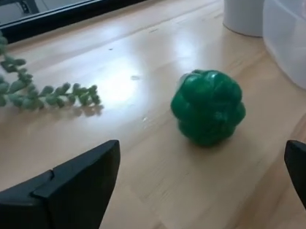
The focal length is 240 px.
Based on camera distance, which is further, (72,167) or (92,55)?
(92,55)

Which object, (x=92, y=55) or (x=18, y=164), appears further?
(x=92, y=55)

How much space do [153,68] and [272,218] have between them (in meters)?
0.173

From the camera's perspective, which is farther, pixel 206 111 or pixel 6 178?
pixel 6 178

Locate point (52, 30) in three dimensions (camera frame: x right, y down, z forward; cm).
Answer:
(-13.5, -11.5, 34.3)

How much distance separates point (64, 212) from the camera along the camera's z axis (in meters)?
0.069

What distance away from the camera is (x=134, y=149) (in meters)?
0.171

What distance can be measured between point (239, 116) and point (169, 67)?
0.115m

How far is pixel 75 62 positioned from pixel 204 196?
0.675ft

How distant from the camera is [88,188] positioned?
0.081 m

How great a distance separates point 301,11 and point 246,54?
8.9cm

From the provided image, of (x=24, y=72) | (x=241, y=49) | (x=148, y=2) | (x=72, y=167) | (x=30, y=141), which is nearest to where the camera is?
(x=72, y=167)

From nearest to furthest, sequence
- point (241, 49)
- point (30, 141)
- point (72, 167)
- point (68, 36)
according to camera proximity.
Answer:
point (72, 167), point (30, 141), point (241, 49), point (68, 36)

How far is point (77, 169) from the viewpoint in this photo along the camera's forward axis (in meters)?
0.078

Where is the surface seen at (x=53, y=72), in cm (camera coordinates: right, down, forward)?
(-10.2, -4.4, 26.1)

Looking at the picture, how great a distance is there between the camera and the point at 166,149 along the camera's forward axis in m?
0.165

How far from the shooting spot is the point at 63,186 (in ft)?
0.225

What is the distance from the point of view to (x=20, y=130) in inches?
8.03

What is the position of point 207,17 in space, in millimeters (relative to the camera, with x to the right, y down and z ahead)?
(77, -136, 323)

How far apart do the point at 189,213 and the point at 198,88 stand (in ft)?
0.234

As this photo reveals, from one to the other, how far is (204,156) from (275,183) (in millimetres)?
46

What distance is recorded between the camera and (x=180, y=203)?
0.136m

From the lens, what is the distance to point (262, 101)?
7.30 inches
